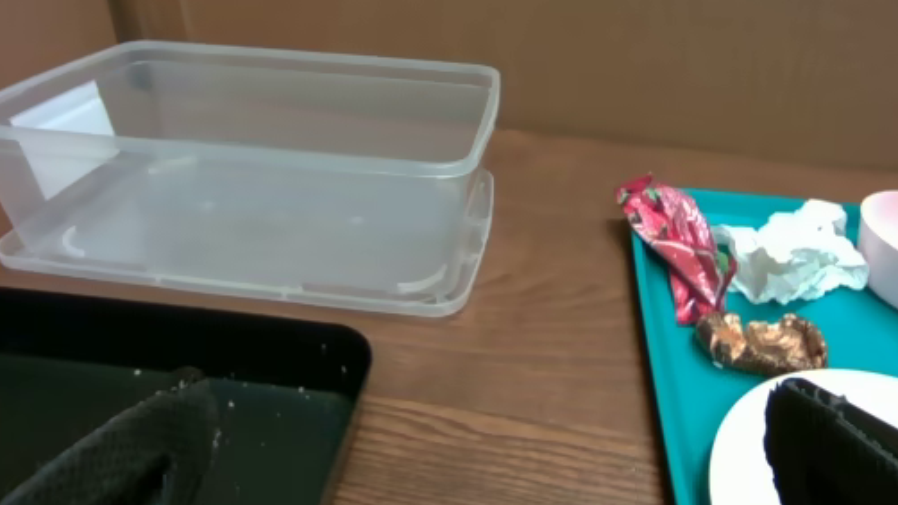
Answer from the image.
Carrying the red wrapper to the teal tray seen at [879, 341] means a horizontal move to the right in the frame.
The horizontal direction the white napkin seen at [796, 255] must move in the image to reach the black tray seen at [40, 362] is left.
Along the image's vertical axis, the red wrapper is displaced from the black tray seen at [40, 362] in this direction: up.
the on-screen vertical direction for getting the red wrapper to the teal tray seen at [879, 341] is down
